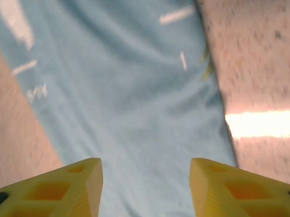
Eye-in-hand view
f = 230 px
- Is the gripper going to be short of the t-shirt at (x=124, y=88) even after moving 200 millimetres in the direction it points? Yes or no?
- no
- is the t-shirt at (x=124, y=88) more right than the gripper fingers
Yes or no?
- no
